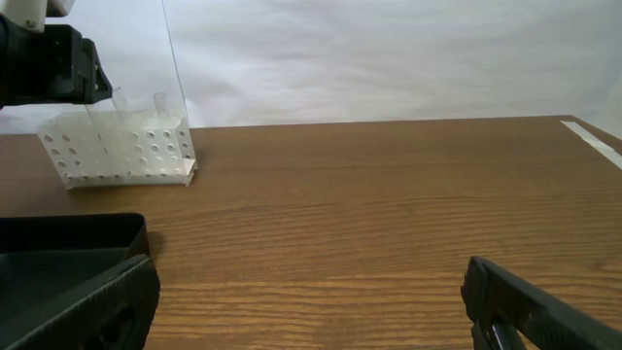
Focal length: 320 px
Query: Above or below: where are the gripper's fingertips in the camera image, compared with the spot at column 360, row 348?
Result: above
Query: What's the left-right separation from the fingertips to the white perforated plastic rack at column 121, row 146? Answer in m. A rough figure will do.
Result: left by 0.28 m
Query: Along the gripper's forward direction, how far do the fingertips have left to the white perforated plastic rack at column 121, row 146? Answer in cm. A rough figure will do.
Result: approximately 30 cm
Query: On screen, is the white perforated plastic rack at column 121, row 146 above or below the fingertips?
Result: above
